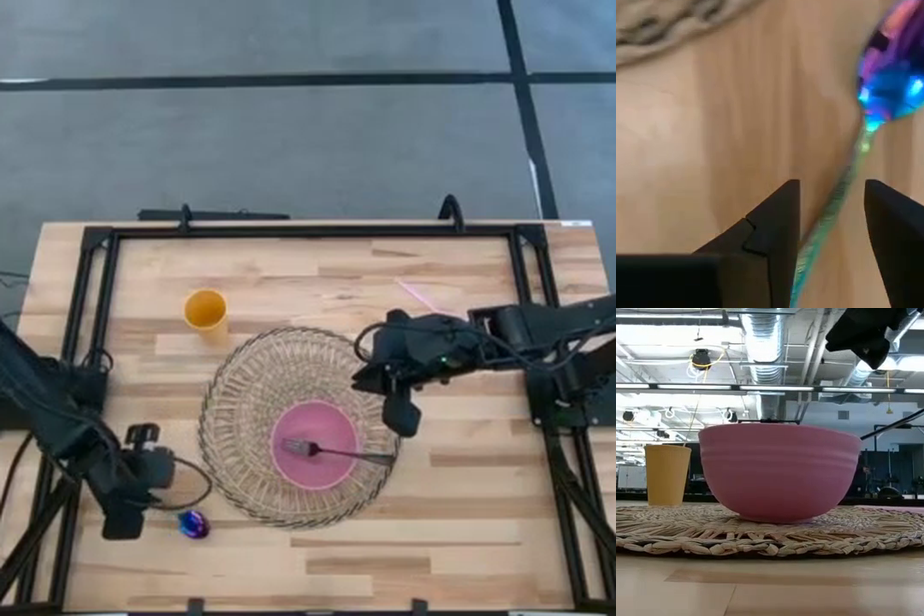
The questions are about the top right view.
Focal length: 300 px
1. fingertips—the handle at pixel (845, 180) distance?
~44 mm
